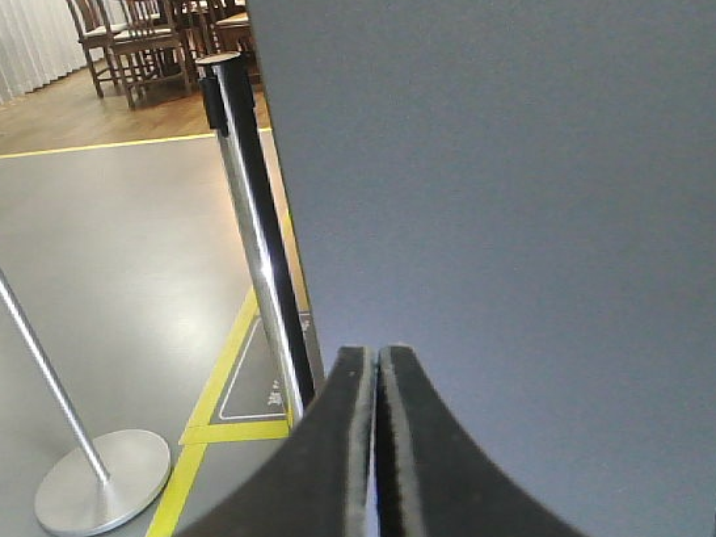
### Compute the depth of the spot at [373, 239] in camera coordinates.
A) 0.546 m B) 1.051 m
A

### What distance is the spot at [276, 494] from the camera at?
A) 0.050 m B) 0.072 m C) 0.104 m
B

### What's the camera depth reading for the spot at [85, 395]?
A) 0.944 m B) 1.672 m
B

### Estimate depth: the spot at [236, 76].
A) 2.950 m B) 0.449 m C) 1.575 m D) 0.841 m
D

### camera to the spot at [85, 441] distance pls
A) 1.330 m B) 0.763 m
A

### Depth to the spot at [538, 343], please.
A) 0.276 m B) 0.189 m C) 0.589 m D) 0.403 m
C

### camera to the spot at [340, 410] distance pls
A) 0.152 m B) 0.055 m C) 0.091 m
C

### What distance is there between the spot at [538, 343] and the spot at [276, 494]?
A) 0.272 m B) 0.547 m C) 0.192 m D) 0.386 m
B

